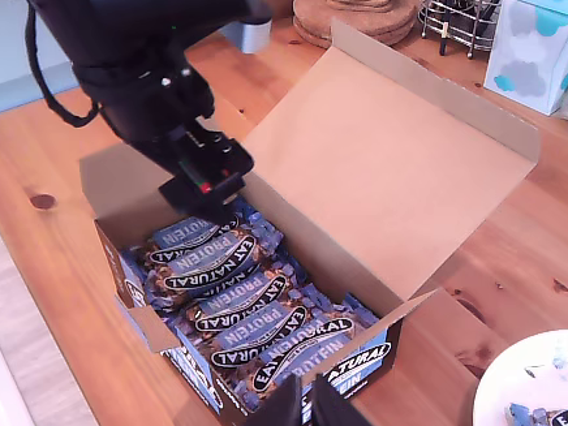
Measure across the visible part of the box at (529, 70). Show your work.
Actual size ≈ 11.5 cm
Edge pixels: (520, 102), (548, 11)
Size in the image = √((548 - 520)² + (102 - 11)²) = 95 px
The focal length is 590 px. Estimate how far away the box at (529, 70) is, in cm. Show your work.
Distance = focal length · actual size / size in the image = 590 · 11.5 / 95 = 71.4 cm
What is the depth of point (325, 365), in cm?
38.9
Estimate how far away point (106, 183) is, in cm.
49.3
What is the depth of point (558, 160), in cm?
68.2
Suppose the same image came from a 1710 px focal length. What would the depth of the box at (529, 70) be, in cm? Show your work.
Distance = focal length · actual size / size in the image = 1710 · 11.5 / 95 = 207.0 cm
